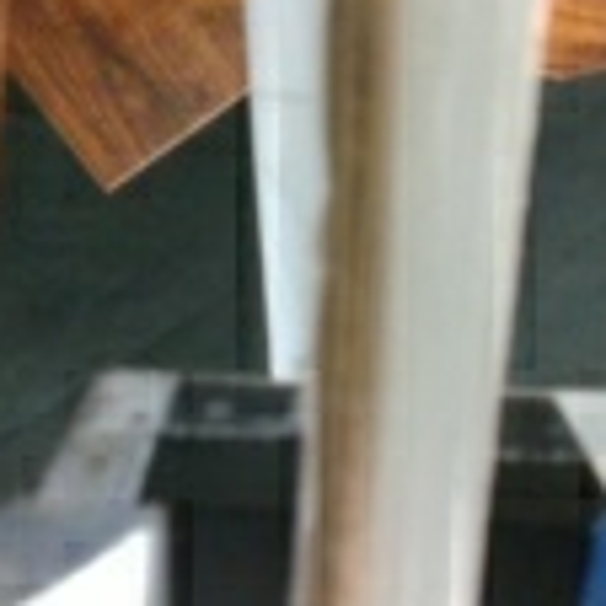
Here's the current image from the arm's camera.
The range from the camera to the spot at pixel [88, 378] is 66.6 cm.
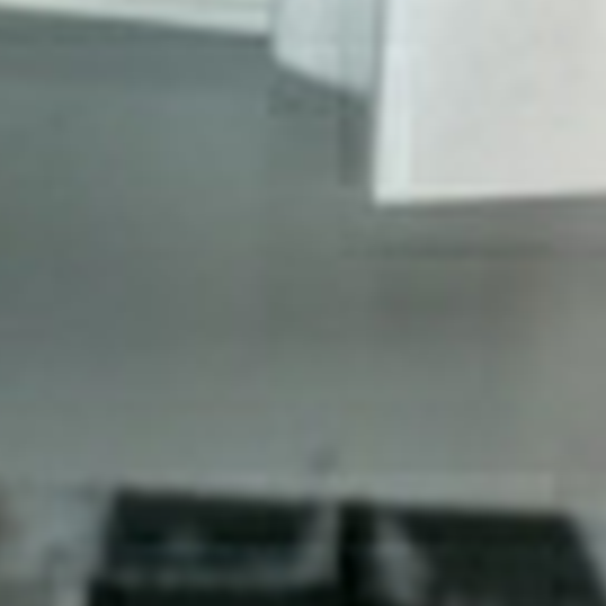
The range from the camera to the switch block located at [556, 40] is 14.4 cm.
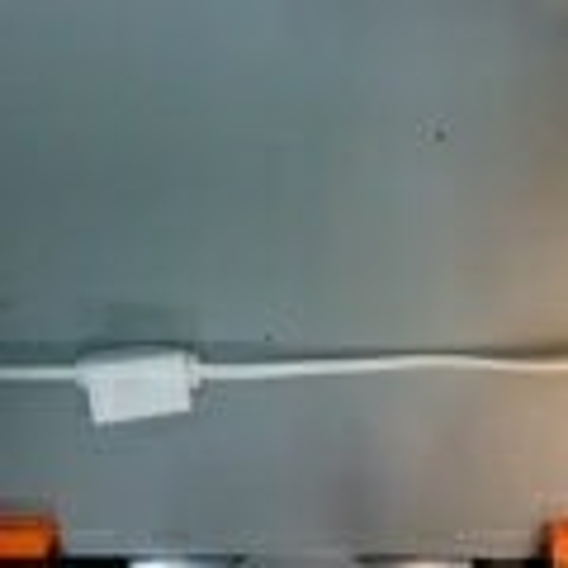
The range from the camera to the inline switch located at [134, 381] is 32.8 cm.
